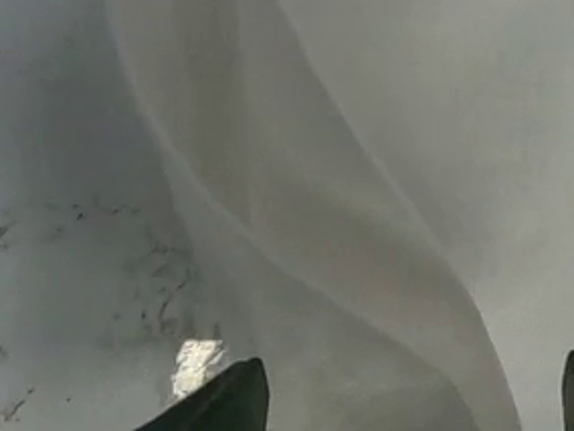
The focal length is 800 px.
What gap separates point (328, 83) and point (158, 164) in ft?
0.110

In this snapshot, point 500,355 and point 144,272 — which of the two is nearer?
point 144,272

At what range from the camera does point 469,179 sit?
0.161 metres

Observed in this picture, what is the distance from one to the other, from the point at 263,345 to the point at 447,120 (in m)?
0.059

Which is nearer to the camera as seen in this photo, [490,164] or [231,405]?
[231,405]

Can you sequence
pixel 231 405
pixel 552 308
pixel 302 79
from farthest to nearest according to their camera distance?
pixel 552 308, pixel 302 79, pixel 231 405

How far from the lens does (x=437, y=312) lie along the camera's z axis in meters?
0.171

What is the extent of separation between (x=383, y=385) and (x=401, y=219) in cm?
4.0

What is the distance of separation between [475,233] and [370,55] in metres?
0.045

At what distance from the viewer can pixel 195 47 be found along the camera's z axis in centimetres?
14.0

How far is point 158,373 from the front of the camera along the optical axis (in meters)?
0.161

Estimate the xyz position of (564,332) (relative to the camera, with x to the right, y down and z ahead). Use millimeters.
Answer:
(67, 28, 182)

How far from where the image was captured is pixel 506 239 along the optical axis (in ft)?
0.553

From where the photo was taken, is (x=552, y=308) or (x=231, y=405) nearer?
(x=231, y=405)

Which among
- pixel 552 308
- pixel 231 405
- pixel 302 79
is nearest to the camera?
pixel 231 405

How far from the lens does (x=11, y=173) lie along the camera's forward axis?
0.462 ft

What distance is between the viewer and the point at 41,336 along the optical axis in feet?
0.501

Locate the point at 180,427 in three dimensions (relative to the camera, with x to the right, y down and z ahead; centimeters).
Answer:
(-1.4, 2.8, 10.7)

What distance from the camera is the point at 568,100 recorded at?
15.9cm

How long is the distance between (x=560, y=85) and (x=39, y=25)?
9.7 centimetres

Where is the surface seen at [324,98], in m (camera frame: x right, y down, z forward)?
(0.007, -0.021, 0.148)

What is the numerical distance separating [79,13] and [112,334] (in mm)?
59

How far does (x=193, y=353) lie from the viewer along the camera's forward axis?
0.161 m
